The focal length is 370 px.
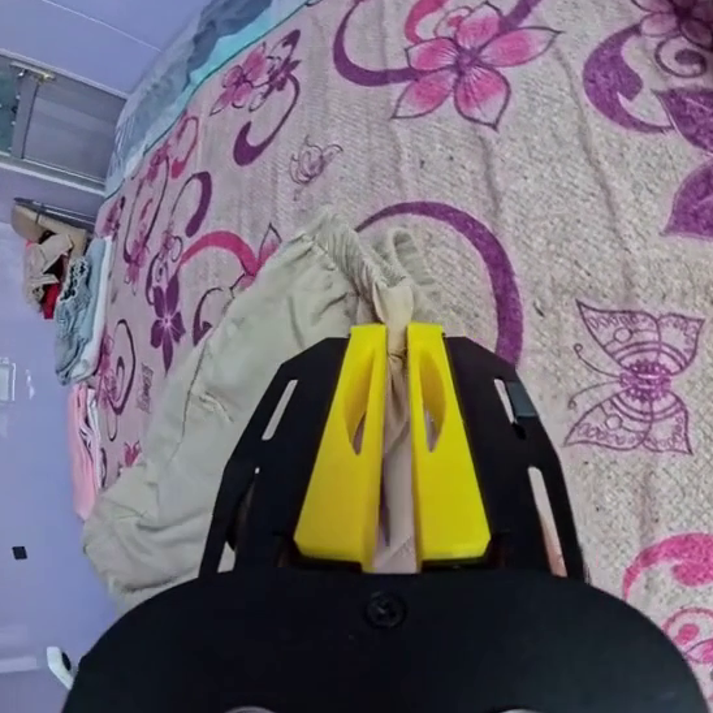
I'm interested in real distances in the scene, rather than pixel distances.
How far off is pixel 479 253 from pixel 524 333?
6.1cm

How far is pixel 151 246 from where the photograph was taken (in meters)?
0.607

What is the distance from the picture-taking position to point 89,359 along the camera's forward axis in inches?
31.01

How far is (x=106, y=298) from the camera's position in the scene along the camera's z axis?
0.816 meters

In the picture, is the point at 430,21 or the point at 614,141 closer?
the point at 614,141

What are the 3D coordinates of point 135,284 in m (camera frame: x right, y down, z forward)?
(-0.445, -0.136, 0.656)

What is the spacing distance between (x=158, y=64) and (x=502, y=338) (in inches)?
58.40

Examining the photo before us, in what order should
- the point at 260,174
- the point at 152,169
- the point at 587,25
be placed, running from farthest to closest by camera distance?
the point at 152,169
the point at 260,174
the point at 587,25

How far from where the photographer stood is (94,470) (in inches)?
30.62

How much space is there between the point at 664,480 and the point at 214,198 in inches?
21.90

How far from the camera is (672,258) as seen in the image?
0.143 meters

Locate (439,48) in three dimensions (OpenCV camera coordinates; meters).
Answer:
(0.065, -0.264, 0.240)

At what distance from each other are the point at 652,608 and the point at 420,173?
0.330 metres

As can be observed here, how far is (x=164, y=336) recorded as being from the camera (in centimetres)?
53.8

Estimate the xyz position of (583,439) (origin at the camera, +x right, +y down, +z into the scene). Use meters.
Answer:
(0.126, 0.049, 0.178)

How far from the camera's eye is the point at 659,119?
13.7cm

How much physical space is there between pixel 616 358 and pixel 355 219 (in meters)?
0.221

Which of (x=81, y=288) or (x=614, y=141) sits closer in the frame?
(x=614, y=141)

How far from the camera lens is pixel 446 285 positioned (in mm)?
235

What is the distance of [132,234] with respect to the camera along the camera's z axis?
72.0 cm

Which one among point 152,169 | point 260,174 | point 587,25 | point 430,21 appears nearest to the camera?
point 587,25

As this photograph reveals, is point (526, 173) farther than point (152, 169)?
No

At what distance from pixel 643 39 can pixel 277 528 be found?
31.8cm
